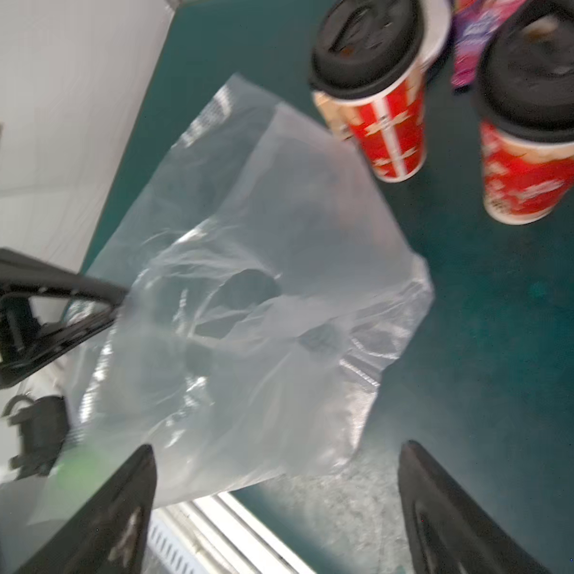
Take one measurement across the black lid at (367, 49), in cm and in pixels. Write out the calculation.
Physical size: about 7.7 cm
Opposite edges: (313, 49), (418, 49)
Size in the image = 418 - 313 = 105 px
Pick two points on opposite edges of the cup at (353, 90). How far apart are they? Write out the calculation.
Physical size: about 9.3 cm
Opposite edges: (312, 91), (424, 90)
Size in the image = sqrt((424 - 312)^2 + (91 - 90)^2) = 112 px
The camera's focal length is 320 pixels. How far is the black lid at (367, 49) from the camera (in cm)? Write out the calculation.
Depth = focal length * physical size / size in the image = 320 * 7.7 / 105 = 23.5 cm
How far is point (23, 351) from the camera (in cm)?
18.4
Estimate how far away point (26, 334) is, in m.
0.187
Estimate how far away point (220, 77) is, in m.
0.593
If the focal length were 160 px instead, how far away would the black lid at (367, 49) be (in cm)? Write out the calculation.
Depth = focal length * physical size / size in the image = 160 * 7.7 / 105 = 11.7 cm
